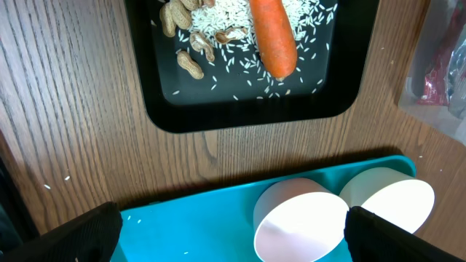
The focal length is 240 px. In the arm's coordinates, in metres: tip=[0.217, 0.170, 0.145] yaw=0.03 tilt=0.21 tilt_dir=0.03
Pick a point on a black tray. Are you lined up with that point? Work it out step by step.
Black tray: pixel (202, 109)
Spot straight below the gripper: (200, 99)
Gap right in the picture ≈ 0.002 m
Gap up in the picture ≈ -0.009 m
Picture right, in the arm's axes = (cos(yaw), sin(yaw)) = (cos(0.03), sin(0.03)) = (1.000, 0.030)
Picture up, in the arm's axes = (-sin(yaw), cos(yaw)) = (-0.030, 1.000)
Move = gap right × picture right + gap up × picture up = 0.002 × (1.000, 0.030) + (-0.009) × (-0.030, 1.000) = (0.002, -0.009) m
Goal = tip + move = (0.217, 0.170) + (0.002, -0.009) = (0.219, 0.161) m
Length of the move = √(0.002² + (-0.009)²) = 0.009 m
Lined up (within 0.02 m)? 0.009 < 0.02, so yes
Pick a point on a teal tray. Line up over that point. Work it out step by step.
Teal tray: pixel (193, 228)
Spot straight below the gripper: (200, 99)
Gap right in the picture ≈ -0.018 m
Gap up in the picture ≈ -0.172 m
Picture right, in the arm's axes = (cos(yaw), sin(yaw)) = (cos(0.03), sin(0.03)) = (1.000, 0.030)
Picture up, in the arm's axes = (-sin(yaw), cos(yaw)) = (-0.030, 1.000)
Move = gap right × picture right + gap up × picture up = -0.018 × (1.000, 0.030) + (-0.172) × (-0.030, 1.000) = (-0.013, -0.173) m
Goal = tip + move = (0.217, 0.170) + (-0.013, -0.173) = (0.204, -0.003) m
Length of the move = √((-0.013)² + (-0.173)²) = 0.173 m
Lined up already (within 0.02 m)? 0.173 ≥ 0.02, so no
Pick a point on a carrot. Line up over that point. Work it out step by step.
Carrot: pixel (274, 32)
Spot straight below the gripper: (200, 99)
Gap right in the picture ≈ 0.059 m
Gap up in the picture ≈ 0.061 m
Picture right, in the arm's axes = (cos(yaw), sin(yaw)) = (cos(0.03), sin(0.03)) = (1.000, 0.030)
Picture up, in the arm's axes = (-sin(yaw), cos(yaw)) = (-0.030, 1.000)
Move = gap right × picture right + gap up × picture up = 0.059 × (1.000, 0.030) + 0.061 × (-0.030, 1.000) = (0.057, 0.063) m
Goal = tip + move = (0.217, 0.170) + (0.057, 0.063) = (0.274, 0.233) m
Length of the move = √(0.057² + 0.063²) = 0.085 m
Lined up already (within 0.02 m)? 0.085 ≥ 0.02, so no
